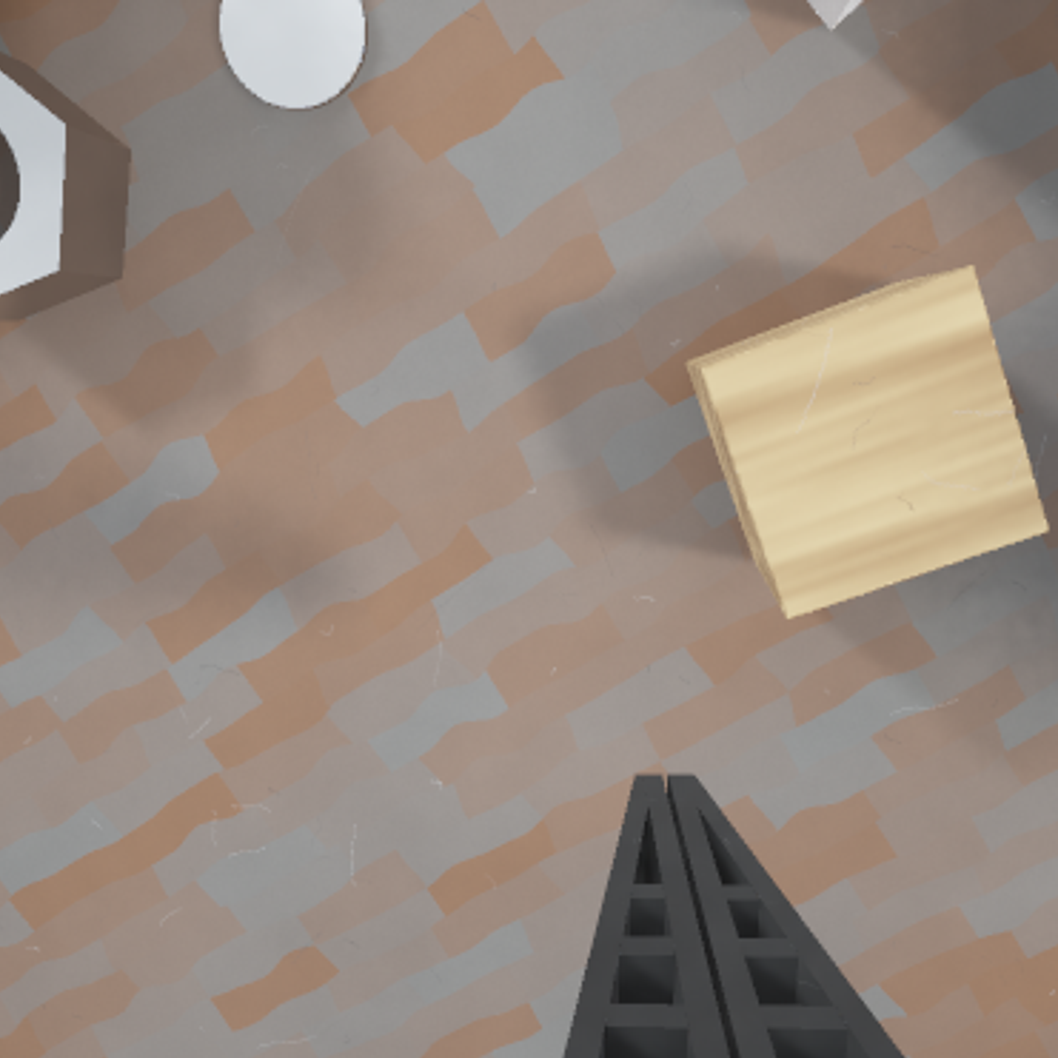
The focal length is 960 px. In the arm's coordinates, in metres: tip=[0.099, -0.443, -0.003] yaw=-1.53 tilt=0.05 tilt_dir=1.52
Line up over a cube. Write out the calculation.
Cube: pixel (871, 440)
Going straight down, the gripper lands at: (650, 633)
Gap right in the picture ≈ 0.030 m
Gap up in the picture ≈ 0.042 m
Picture right, in the arm's axes = (cos(yaw), sin(yaw)) = (cos(-1.53), sin(-1.53)) = (0.041, -0.999)
Picture up, in the arm's axes = (-sin(yaw), cos(yaw)) = (0.999, 0.041)
Move = gap right × picture right + gap up × picture up = 0.030 × (0.041, -0.999) + 0.042 × (0.999, 0.041) = (0.043, -0.028) m
Target = tip + move = (0.099, -0.443) + (0.043, -0.028) = (0.142, -0.471) m
Length of the move = √(0.043² + (-0.028)²) = 0.051 m
Lined up to begin with (within 0.02 m)? 0.051 ≥ 0.02, so no
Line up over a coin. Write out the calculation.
Coin: pixel (295, 49)
Going straight down, the gripper lands at: (650, 633)
Gap right in the picture ≈ -0.063 m
Gap up in the picture ≈ 0.103 m
Picture right, in the arm's axes = (cos(yaw), sin(yaw)) = (cos(-1.53), sin(-1.53)) = (0.041, -0.999)
Picture up, in the arm's axes = (-sin(yaw), cos(yaw)) = (0.999, 0.041)
Move = gap right × picture right + gap up × picture up = -0.063 × (0.041, -0.999) + 0.103 × (0.999, 0.041) = (0.100, 0.067) m
Target = tip + move = (0.099, -0.443) + (0.100, 0.067) = (0.199, -0.376) m
Length of the move = √(0.100² + 0.067²) = 0.120 m
Lined up to begin with (within 0.02 m)? 0.120 ≥ 0.02, so no
